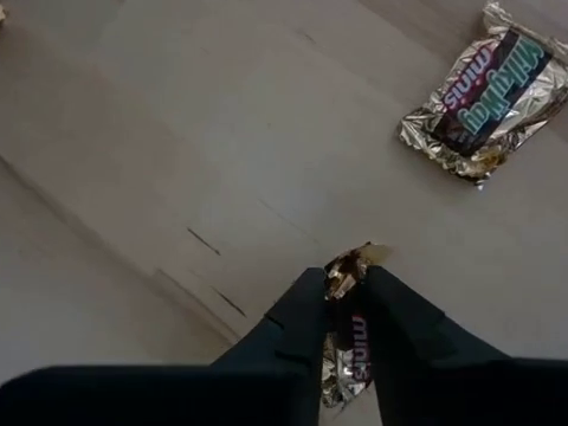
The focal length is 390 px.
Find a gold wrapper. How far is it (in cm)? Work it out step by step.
Pixel: (520, 71)
Edge pixels: (446, 168), (544, 36)
Apparent size = sqrt((544 - 446)^2 + (168 - 36)^2) = 164 px
True size ≈ 4.7 cm
Depth = focal length * true size / apparent size = 390 * 4.7 / 164 = 11.2 cm
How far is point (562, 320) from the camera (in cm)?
11.3
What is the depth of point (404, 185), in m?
0.12
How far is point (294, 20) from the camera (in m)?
0.13
